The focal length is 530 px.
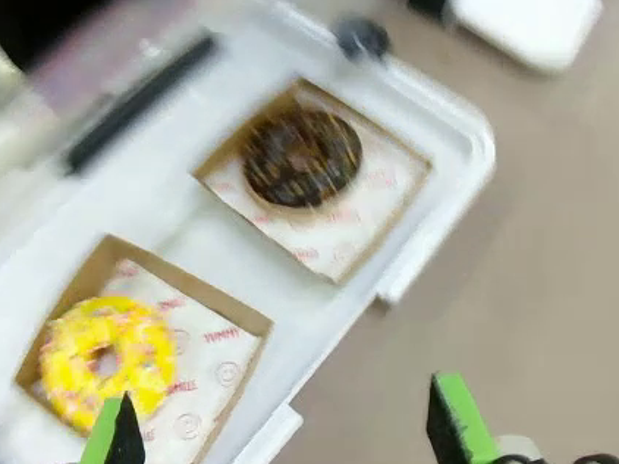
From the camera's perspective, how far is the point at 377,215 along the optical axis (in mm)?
409

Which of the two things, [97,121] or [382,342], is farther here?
[382,342]

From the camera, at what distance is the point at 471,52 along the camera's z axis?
496mm

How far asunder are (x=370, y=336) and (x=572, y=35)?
1.236 feet

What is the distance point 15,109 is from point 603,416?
45.5 cm

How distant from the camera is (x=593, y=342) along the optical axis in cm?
38.2

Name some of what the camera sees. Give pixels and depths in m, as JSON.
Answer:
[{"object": "chocolate donut", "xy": [301, 157], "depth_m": 0.399}, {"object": "yellow donut", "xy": [104, 360], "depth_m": 0.337}]

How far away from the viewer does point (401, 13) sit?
512mm

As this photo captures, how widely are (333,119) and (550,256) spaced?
21.1 centimetres

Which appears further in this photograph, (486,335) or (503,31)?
(503,31)

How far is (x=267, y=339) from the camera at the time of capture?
35.3 cm

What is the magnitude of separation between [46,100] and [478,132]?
12.97 inches

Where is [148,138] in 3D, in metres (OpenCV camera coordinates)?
(-0.136, -0.080, 0.433)

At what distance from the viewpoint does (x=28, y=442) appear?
1.044 feet

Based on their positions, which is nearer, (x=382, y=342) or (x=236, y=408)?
(x=236, y=408)

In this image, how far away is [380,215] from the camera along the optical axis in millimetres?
409

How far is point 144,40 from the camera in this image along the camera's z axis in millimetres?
251

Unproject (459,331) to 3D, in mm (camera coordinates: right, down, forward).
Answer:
(113, 74, 383)
